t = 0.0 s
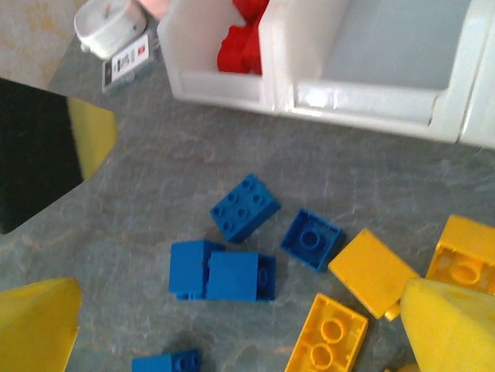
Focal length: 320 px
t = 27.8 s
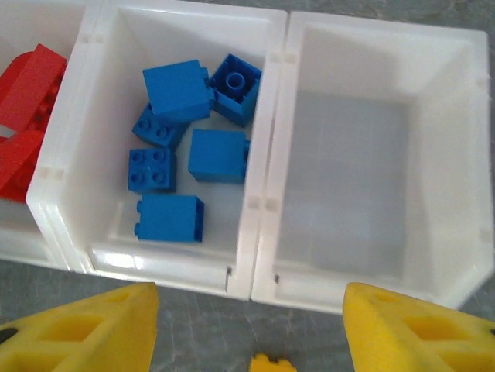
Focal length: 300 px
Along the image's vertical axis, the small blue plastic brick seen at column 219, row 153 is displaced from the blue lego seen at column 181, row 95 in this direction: down.
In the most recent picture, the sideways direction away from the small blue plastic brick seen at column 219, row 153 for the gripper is right.
